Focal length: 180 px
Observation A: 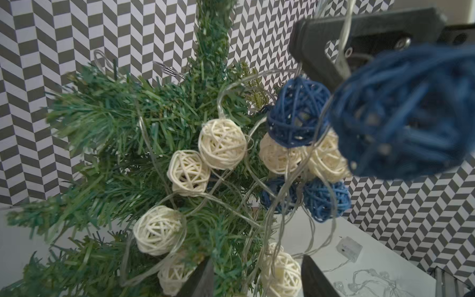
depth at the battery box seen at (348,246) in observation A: 53 centimetres.
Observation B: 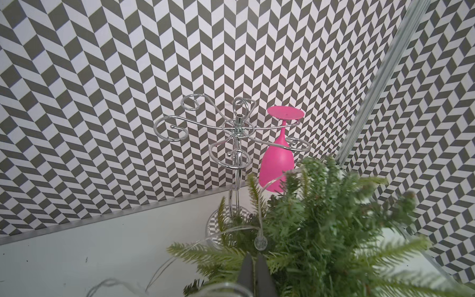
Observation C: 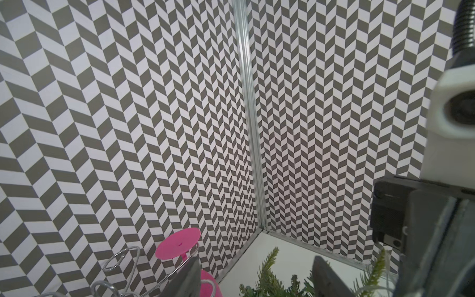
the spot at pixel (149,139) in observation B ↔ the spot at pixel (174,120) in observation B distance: 8 centimetres.
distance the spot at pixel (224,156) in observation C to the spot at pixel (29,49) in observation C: 46 centimetres.
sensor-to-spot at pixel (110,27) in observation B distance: 32 centimetres.
